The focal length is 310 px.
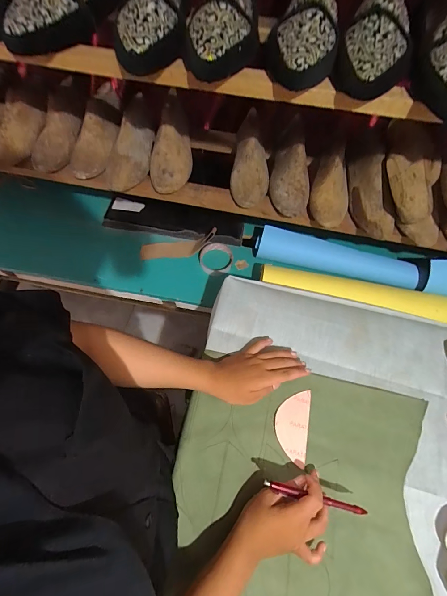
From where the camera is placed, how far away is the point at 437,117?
373 millimetres

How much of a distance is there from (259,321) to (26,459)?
0.410 meters

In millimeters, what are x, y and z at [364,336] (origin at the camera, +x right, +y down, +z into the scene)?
(247, 68, 536)

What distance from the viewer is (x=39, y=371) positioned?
0.222m

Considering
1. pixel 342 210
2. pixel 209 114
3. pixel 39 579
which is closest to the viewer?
pixel 39 579

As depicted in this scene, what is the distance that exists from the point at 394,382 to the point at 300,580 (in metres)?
0.315

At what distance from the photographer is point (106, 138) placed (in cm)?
61.9

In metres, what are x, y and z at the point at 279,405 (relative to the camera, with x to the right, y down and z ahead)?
(0.088, 0.170, 0.482)

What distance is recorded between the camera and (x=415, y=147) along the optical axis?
1.893ft

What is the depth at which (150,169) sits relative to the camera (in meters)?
0.592

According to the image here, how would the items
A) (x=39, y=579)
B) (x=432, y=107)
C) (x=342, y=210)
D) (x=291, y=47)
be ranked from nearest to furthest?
(x=39, y=579)
(x=291, y=47)
(x=432, y=107)
(x=342, y=210)

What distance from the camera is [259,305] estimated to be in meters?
0.551

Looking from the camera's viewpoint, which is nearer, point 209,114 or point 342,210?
point 342,210

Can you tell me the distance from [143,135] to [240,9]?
307 mm

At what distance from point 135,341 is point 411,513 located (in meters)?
0.462

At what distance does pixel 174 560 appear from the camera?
1.218 ft

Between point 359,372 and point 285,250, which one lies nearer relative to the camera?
point 359,372

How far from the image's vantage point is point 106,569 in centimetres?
18.9

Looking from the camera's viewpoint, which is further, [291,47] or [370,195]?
[370,195]

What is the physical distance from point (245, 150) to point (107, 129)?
28.5cm

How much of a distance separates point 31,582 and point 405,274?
0.770 metres

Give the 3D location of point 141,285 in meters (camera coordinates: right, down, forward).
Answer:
(-0.199, -0.031, 0.740)

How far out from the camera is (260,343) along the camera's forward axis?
50.9cm
